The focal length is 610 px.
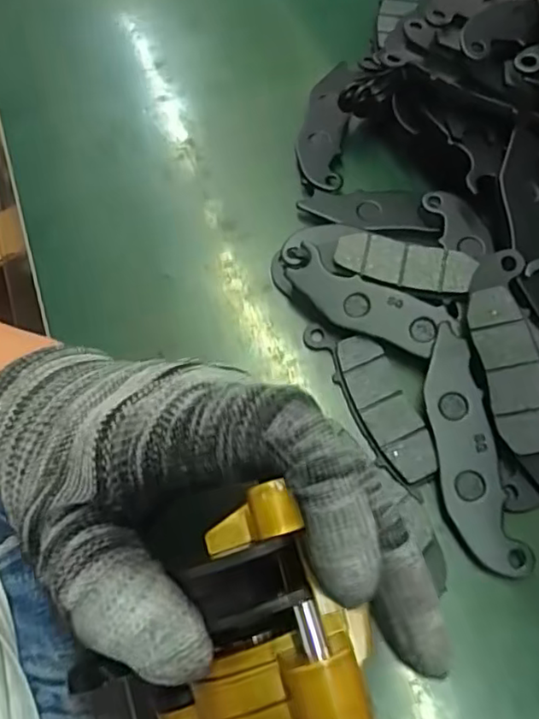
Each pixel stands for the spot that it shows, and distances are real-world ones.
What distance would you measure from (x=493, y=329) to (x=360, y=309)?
0.204 ft

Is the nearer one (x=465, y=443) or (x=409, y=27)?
(x=465, y=443)

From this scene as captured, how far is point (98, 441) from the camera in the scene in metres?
0.17

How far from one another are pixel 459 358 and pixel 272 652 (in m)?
0.17

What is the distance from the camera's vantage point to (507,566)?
259 mm

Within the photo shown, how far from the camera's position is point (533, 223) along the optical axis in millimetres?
278

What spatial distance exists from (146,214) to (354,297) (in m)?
0.14

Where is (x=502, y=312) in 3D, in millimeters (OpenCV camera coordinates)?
(104, -22, 269)

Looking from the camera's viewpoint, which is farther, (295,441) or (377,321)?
(377,321)

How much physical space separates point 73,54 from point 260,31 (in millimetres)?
225

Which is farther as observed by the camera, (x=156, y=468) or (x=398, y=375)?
(x=398, y=375)

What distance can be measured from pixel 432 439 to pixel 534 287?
83 mm

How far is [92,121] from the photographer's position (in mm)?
374

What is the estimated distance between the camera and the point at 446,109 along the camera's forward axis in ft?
0.98

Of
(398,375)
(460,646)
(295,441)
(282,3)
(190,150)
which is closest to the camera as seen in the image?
(295,441)

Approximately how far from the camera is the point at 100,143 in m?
0.37

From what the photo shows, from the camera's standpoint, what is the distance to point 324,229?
0.32 m

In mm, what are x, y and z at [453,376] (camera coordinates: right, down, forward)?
(84, 6, 280)

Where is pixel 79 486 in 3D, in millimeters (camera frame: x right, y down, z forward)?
(-51, 33, 172)

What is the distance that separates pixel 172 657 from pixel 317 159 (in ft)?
0.88

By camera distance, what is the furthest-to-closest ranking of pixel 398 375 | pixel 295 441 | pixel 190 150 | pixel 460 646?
pixel 190 150
pixel 398 375
pixel 460 646
pixel 295 441

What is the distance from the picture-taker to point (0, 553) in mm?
288

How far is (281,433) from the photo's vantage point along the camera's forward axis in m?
0.14
